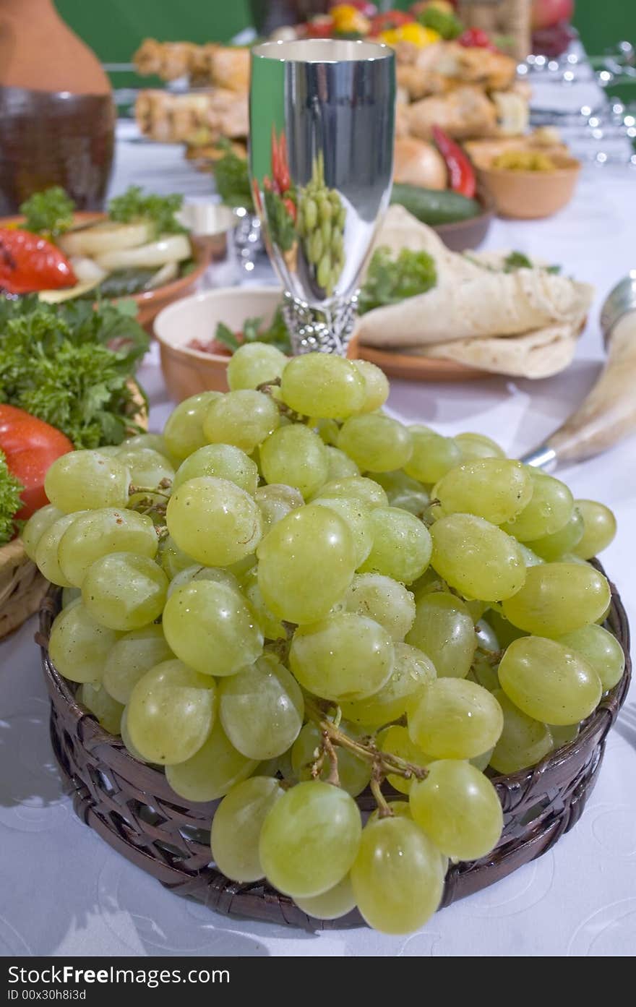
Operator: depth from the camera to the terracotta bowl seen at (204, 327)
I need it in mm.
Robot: Around 575 millimeters.
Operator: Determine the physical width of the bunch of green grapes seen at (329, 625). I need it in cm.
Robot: That'd be about 16.0 centimeters.
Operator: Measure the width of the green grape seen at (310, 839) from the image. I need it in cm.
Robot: It's about 2.6 centimeters across.
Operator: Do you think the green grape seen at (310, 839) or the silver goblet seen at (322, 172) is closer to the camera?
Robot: The green grape is closer.
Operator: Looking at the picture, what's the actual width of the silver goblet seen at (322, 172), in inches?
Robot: roughly 2.2 inches
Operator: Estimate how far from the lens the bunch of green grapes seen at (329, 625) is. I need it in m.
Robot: About 0.327 meters from the camera.
